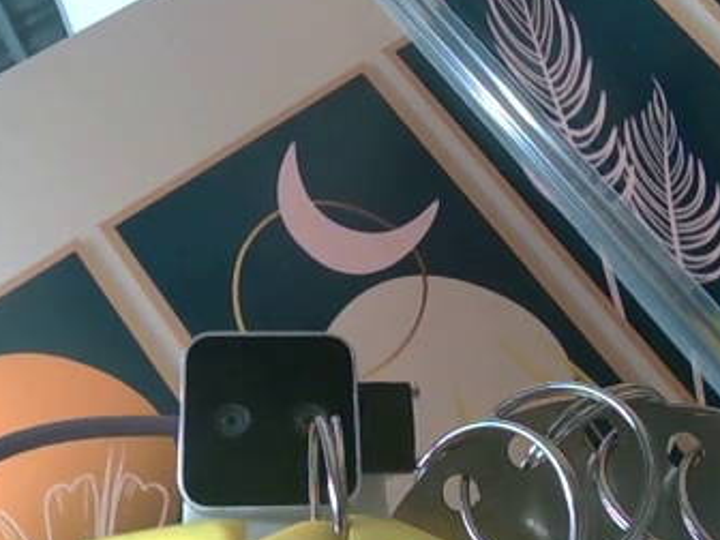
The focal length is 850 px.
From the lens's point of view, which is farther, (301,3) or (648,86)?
(301,3)

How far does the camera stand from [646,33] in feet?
2.244

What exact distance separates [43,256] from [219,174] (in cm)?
18.7

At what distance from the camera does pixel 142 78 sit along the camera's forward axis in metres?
0.864

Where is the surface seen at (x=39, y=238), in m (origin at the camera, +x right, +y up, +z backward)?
(-0.307, 0.030, -0.799)

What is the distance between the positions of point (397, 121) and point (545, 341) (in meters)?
0.271

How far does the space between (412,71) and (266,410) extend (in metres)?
0.745

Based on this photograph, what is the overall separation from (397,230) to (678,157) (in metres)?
0.268

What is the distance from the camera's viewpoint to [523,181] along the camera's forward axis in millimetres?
879

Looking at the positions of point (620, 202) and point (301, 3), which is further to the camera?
point (301, 3)

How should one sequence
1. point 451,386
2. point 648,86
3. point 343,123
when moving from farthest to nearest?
point 343,123, point 451,386, point 648,86

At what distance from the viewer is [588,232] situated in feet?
2.820

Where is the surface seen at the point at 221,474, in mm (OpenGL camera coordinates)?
(-32, -48, -198)

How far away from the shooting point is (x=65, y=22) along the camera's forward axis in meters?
2.728

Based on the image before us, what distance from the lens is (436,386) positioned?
0.804 meters

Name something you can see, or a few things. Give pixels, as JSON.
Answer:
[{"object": "thin ring", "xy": [333, 459]}]

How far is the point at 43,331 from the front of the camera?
0.774 meters

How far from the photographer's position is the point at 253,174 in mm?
848
